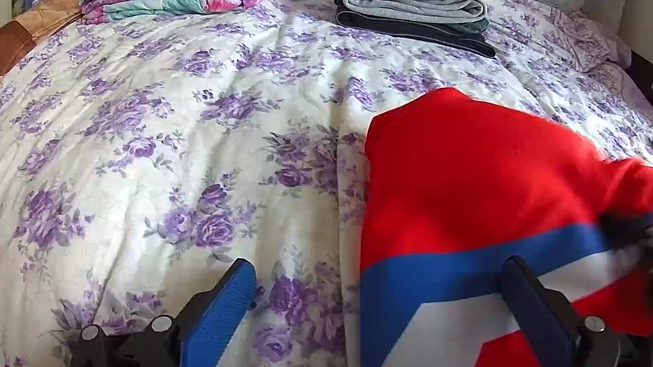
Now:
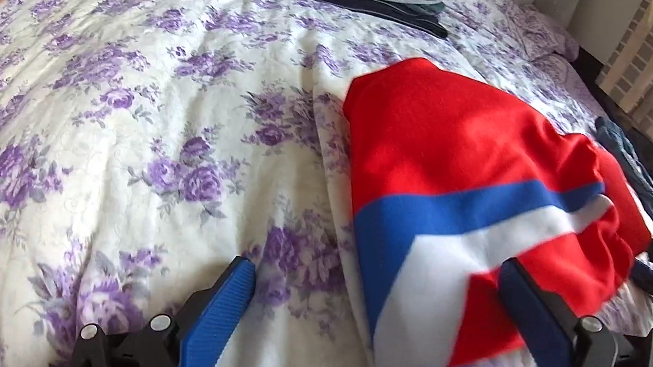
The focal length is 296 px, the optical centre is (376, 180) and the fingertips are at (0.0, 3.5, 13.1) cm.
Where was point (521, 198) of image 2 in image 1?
[559, 249]
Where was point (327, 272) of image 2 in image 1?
[334, 330]
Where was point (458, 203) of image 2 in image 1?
[482, 260]
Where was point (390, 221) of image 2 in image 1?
[397, 284]
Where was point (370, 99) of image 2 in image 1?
[389, 140]
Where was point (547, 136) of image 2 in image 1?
[592, 169]
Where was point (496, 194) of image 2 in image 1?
[531, 245]
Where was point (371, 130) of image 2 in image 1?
[388, 176]
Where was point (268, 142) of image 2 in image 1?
[286, 183]
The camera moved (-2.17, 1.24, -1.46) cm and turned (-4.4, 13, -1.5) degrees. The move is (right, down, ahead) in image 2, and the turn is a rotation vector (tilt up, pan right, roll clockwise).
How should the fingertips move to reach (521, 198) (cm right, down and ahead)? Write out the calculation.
Match in image 1: (559, 249)
Lens distortion: too large to triangulate
Depth by eye ~ 14.1 cm
Right of the camera ~ 7.6 cm
Down from the camera ~ 1.0 cm
Offset = (right, down, depth) - fingertips = (7.6, 1.0, 14.1) - (0.0, 3.5, 13.1) = (7.6, -2.5, 1.0) cm
Between the fingers? no
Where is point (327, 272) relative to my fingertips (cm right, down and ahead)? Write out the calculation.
Match in image 1: (334, 330)
Lens distortion: significant, but it mostly cancels in the depth
Corrected for the turn = (334, 330) rotated by (4.4, -13, 1.5) degrees = (261, 308)
Shift in x = 261 - 327 = -66 px
Pixels from centre = 261 - 376 = -115 px
Depth = (focal length * move right - pixels from centre * move ahead) / shift = (296 * (-2.17) - (-115) * (-1.46)) / (-66) = (-642.32 - 167.9) / (-66) = -810.22 / (-66) = 12.3 cm
Right of the camera ~ -2.1 cm
Down from the camera ~ 4.0 cm
Offset = (right, down, depth) - fingertips = (-2.1, 4.0, 12.3) - (0.0, 3.5, 13.1) = (-2.1, 0.5, -0.8) cm
Between the fingers? maybe
